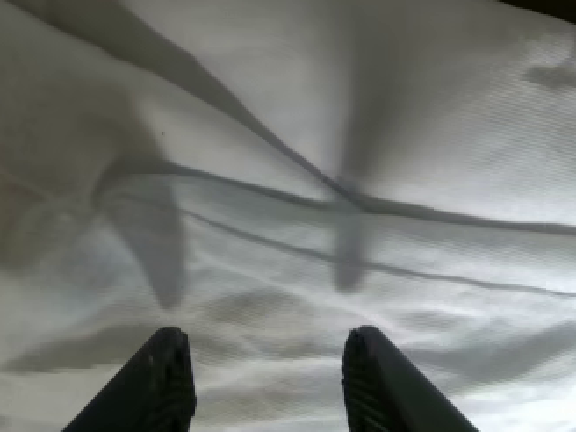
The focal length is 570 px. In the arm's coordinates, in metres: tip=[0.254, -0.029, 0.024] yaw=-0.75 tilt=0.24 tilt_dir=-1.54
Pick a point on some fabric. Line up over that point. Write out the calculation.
Fabric: pixel (143, 118)
Spot straight below the gripper: (254, 303)
Gap right in the image ≈ -0.016 m
Gap up in the image ≈ 0.037 m
Image right, in the arm's axes = (cos(yaw), sin(yaw)) = (cos(-0.75), sin(-0.75)) = (0.732, -0.682)
Image up, in the arm's axes = (-sin(yaw), cos(yaw)) = (0.682, 0.732)
Move = gap right * image right + gap up * image up = -0.016 * (0.732, -0.682) + 0.037 * (0.682, 0.732) = (0.014, 0.038) m
Target = tip + move = (0.254, -0.029) + (0.014, 0.038) = (0.268, 0.009) m
Length of the move = sqrt(0.014^2 + 0.038^2) = 0.040 m
Lined up before moving (within 0.02 m)? 0.040 >= 0.02, so no
